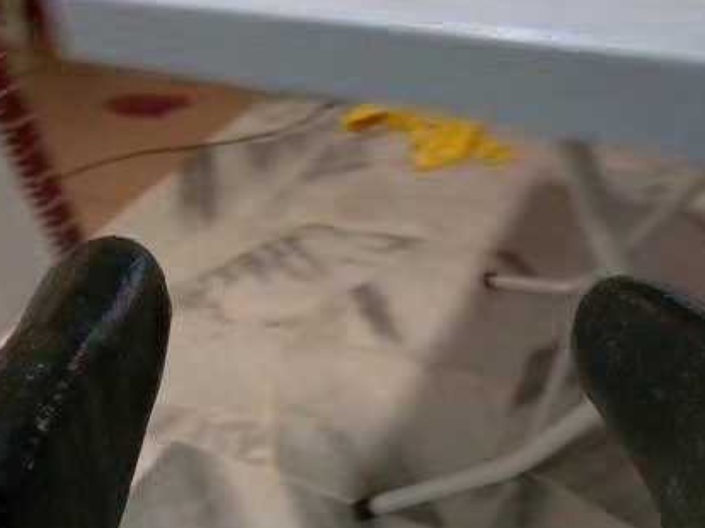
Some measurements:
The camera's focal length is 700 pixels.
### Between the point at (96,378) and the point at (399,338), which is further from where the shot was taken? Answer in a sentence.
It's the point at (399,338).

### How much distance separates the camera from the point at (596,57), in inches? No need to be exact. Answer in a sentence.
The depth is 10 in.

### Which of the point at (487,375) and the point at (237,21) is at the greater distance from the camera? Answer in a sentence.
The farther one is the point at (487,375).

